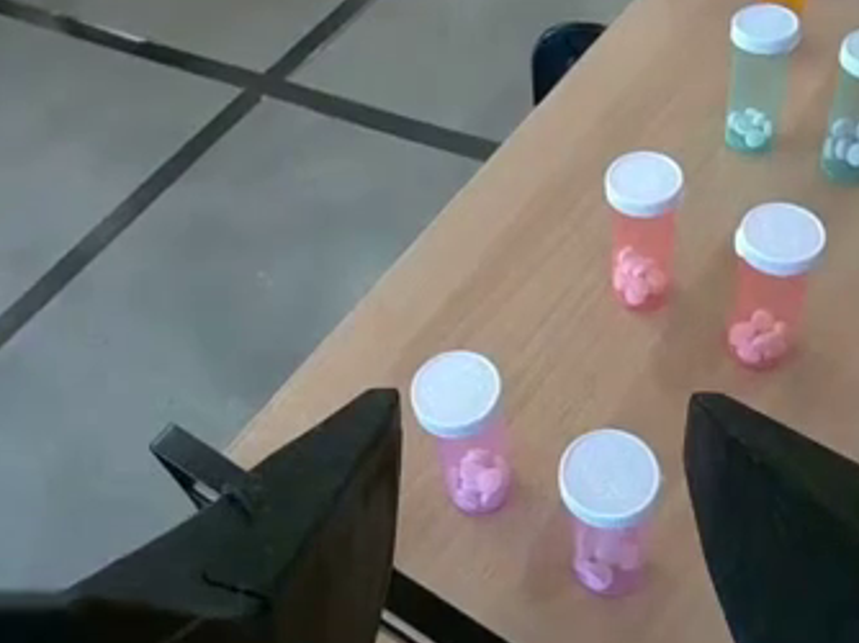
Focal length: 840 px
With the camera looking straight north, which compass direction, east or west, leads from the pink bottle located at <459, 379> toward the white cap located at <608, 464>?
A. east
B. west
A
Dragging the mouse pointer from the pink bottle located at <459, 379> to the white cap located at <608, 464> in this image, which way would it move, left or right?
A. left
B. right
B
